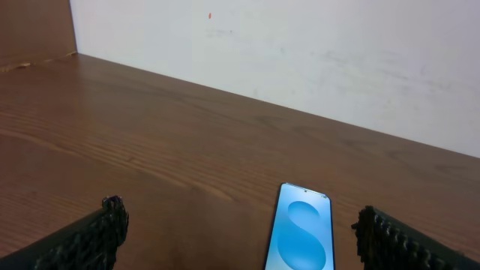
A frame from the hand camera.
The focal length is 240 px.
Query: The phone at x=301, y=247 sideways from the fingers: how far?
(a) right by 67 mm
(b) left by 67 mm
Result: a
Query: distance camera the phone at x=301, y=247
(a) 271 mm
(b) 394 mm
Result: a
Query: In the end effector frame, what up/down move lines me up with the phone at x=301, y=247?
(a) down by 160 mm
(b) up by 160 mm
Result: a
